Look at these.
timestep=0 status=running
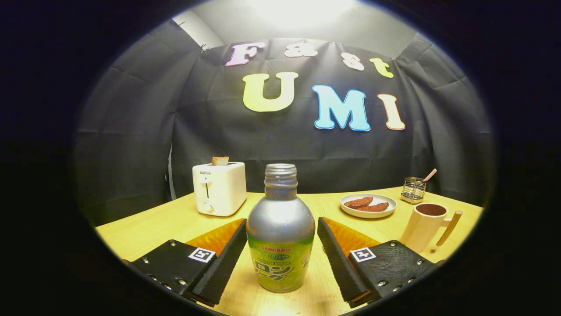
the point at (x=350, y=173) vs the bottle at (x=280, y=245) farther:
point at (x=350, y=173)
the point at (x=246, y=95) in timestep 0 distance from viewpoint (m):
0.693
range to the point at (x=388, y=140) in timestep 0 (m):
0.693
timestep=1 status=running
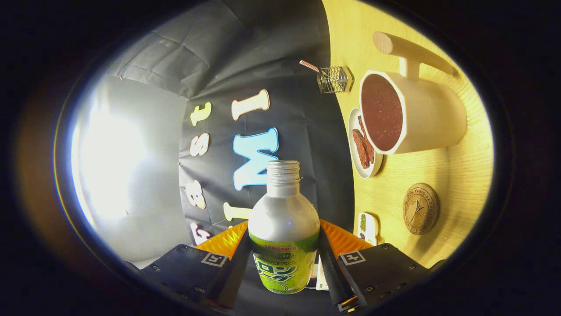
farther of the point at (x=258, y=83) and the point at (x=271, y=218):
point at (x=258, y=83)
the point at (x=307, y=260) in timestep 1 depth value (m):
0.103
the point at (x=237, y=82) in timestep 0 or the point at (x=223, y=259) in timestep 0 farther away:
point at (x=237, y=82) in timestep 0
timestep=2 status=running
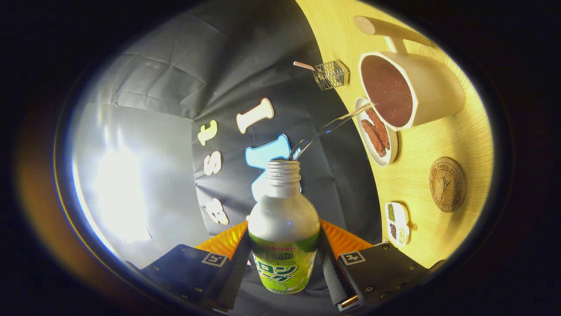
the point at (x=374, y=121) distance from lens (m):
0.312
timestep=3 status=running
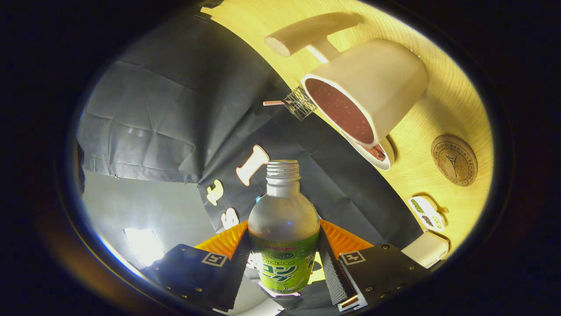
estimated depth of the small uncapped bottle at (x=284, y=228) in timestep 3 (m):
0.097
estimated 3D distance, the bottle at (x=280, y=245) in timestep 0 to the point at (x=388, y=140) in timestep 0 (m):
0.900
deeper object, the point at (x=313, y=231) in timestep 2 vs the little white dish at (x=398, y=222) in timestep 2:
little white dish at (x=398, y=222) in timestep 2
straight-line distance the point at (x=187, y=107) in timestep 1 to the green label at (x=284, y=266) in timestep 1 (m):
1.569
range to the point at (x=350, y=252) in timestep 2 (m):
0.069
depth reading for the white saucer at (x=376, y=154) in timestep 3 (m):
0.311
